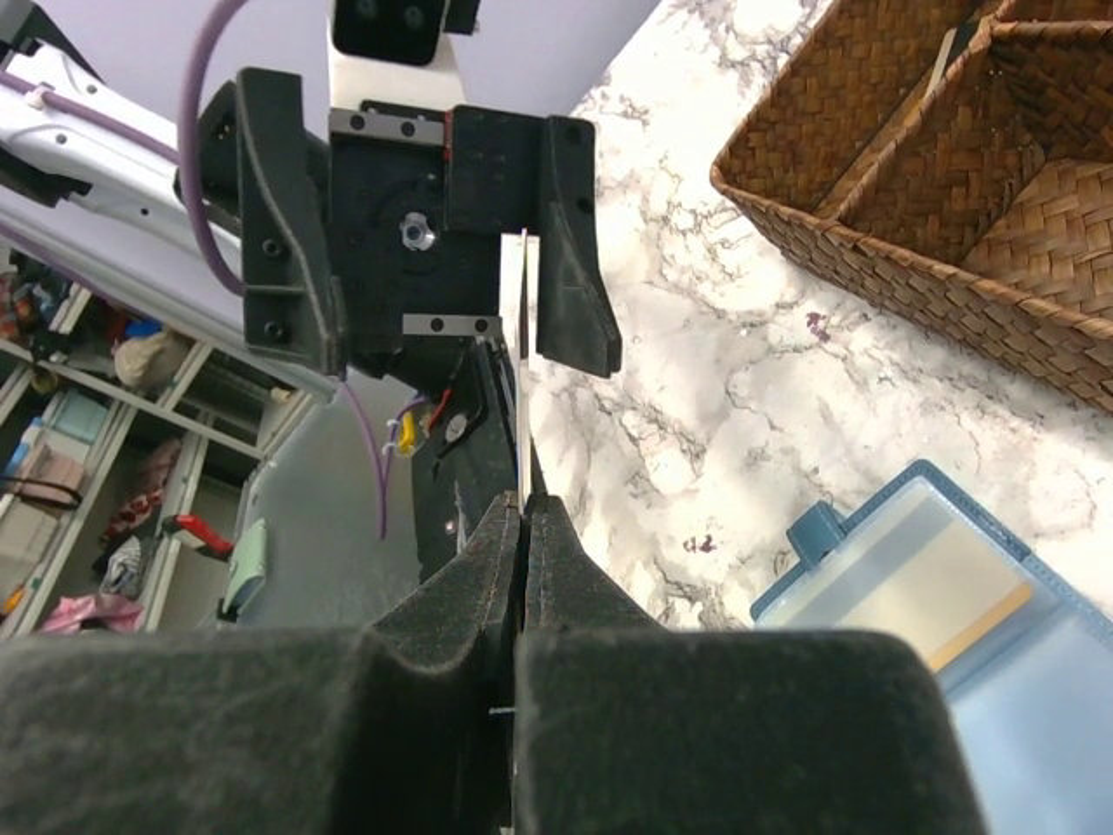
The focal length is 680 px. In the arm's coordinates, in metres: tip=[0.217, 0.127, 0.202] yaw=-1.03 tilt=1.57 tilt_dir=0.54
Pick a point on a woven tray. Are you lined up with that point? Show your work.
Woven tray: pixel (952, 204)
Spot straight below the gripper: (911, 707)
Error right in the image ~ 0.098 m
Error up in the image ~ 0.187 m
Image right, in the arm's axes = (cos(yaw), sin(yaw)) = (cos(-1.03), sin(-1.03)) = (0.515, -0.857)
Image up, in the arm's axes = (-sin(yaw), cos(yaw)) = (0.857, 0.515)
Move = error right * image right + error up * image up = 0.098 * (0.515, -0.857) + 0.187 * (0.857, 0.515) = (0.211, 0.012) m
Target = tip + move = (0.217, 0.127) + (0.211, 0.012) = (0.428, 0.139) m
Distance to move = sqrt(0.211**2 + 0.012**2) = 0.211 m
Lined up (within 0.02 m)? 0.211 >= 0.02, so no
